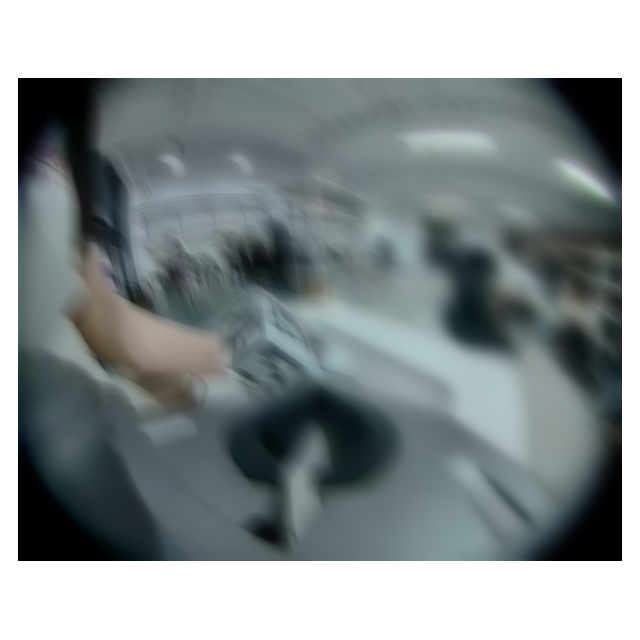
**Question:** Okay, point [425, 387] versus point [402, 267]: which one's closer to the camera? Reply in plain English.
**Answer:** Pretty sure it's point [425, 387].

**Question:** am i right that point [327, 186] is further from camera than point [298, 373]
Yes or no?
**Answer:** yes

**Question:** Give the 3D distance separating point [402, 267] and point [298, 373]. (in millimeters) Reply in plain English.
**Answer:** It comes to 5182mm.

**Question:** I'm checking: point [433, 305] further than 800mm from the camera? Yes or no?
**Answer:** yes

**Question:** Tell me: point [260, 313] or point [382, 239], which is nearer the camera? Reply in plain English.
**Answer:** Point [260, 313], I think.

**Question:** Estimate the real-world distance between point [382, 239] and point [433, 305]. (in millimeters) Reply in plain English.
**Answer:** Around 3413mm, point to point.

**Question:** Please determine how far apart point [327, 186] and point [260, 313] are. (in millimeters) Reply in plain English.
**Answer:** Roughly 1589mm.

